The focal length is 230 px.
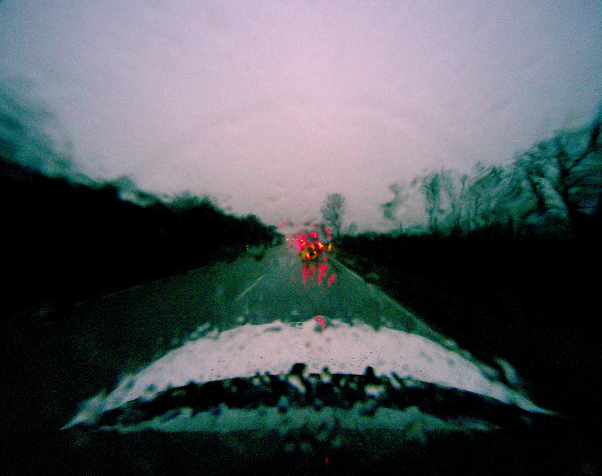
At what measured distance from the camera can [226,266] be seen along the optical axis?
1264cm

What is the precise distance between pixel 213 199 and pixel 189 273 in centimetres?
1647

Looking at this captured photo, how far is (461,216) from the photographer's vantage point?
51973 mm

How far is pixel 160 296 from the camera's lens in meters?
6.11

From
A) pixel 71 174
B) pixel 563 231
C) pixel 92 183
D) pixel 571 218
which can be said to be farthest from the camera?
pixel 563 231

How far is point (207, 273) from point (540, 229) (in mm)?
45672

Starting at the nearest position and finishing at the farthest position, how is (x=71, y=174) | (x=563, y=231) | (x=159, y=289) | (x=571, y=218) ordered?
(x=159, y=289)
(x=71, y=174)
(x=571, y=218)
(x=563, y=231)

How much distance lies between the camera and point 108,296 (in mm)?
6392

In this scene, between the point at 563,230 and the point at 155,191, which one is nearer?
the point at 155,191

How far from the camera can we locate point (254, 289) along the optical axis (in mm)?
7137

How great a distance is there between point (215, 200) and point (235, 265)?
1488 cm

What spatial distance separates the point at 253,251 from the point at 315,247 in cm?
1125

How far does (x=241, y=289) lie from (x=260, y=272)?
322 centimetres

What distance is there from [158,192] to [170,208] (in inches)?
90.6

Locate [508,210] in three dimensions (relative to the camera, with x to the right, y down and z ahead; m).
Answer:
(37.10, -4.65, 41.19)

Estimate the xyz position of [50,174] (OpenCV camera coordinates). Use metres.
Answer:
(-11.28, -2.72, 9.95)

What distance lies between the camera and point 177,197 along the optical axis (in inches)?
954

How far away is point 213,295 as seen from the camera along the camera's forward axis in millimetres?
6090

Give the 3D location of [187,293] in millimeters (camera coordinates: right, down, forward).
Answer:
(-3351, 1590, 6412)

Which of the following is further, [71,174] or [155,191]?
[155,191]

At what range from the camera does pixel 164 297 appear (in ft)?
20.0

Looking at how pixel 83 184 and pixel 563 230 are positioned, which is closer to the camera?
pixel 83 184

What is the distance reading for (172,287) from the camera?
292 inches
